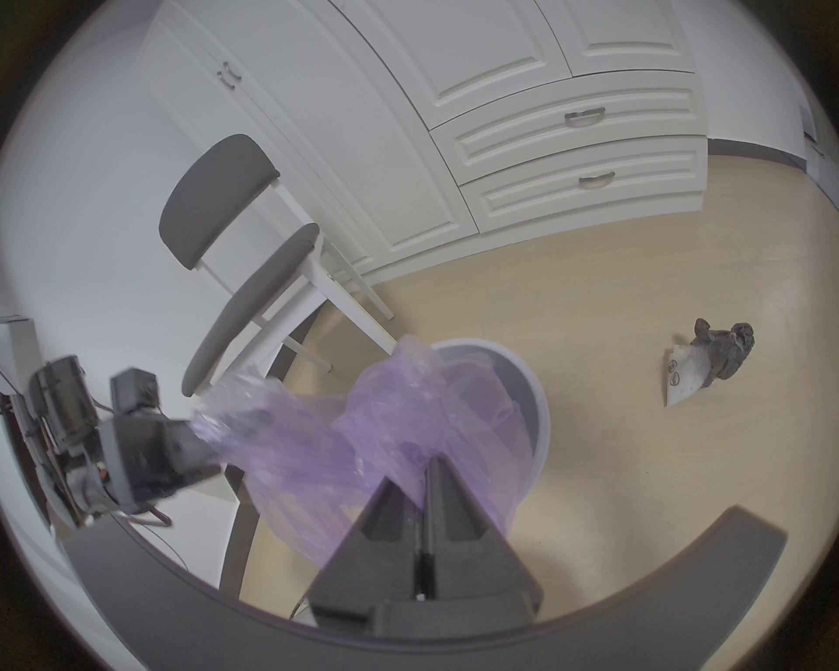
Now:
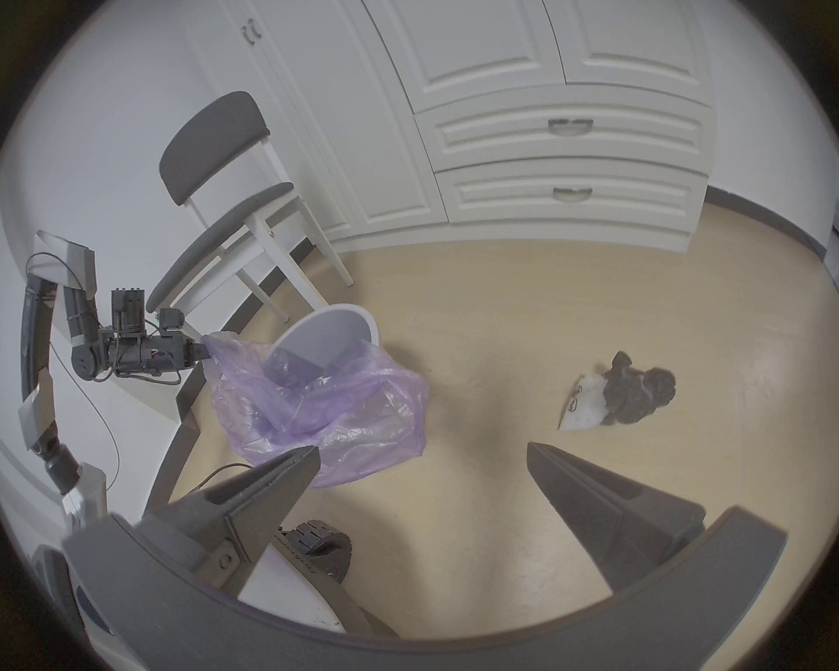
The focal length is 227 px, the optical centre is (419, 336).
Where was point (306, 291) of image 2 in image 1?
[373, 331]
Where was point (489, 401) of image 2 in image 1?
[594, 399]
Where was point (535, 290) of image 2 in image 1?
[592, 280]
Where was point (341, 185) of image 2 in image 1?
[358, 218]
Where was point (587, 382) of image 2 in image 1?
[679, 354]
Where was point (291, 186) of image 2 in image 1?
[317, 226]
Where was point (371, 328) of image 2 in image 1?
[510, 356]
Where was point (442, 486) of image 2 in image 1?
[579, 497]
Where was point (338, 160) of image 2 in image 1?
[352, 192]
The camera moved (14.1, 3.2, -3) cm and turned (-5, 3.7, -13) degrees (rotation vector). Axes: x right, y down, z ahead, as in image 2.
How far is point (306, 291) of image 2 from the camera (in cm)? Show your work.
Match in image 1: (373, 331)
Lens distortion: too large to triangulate
Estimated depth: about 44.0 cm
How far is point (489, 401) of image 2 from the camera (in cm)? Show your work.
Match in image 1: (594, 399)
Lens distortion: too large to triangulate
Estimated depth: about 41.3 cm
